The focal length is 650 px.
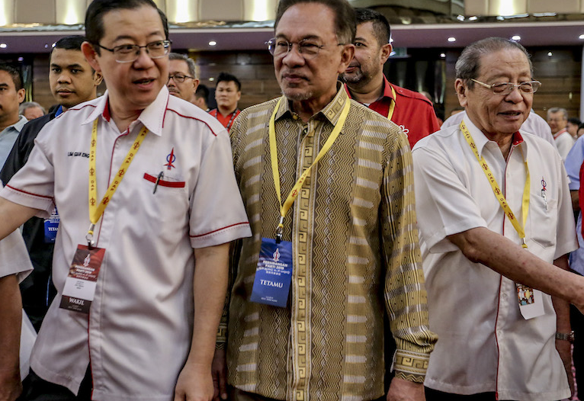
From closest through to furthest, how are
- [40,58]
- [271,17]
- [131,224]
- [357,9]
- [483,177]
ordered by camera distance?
[131,224] < [483,177] < [357,9] < [271,17] < [40,58]

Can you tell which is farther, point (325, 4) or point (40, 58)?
point (40, 58)

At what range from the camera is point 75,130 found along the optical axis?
1.71 metres

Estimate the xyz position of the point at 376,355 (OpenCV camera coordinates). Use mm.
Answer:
(218, 402, 1702)

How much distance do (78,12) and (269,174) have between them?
34.4 feet

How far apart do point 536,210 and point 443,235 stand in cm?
34

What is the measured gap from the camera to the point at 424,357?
1622 millimetres

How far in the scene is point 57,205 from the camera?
1669 millimetres

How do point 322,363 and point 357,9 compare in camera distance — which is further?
point 357,9

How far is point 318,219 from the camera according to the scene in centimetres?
166

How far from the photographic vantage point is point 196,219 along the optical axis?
1582mm

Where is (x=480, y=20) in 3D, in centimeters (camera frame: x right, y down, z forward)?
(294, -281, 1018)

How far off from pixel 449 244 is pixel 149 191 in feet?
3.11

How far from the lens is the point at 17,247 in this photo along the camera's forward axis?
1.85 metres

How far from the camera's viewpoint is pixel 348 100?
5.86 ft

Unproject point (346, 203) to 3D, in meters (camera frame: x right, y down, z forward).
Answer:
(0.14, 0.01, 1.66)

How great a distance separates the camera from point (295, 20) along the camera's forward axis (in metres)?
1.67

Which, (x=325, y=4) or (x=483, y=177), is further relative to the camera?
(x=483, y=177)

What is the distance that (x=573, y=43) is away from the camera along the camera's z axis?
37.5 feet

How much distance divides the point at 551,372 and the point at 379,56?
1440 mm

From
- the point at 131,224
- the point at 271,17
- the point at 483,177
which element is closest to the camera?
the point at 131,224

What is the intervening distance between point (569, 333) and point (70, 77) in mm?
2422

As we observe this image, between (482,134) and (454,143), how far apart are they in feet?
0.31
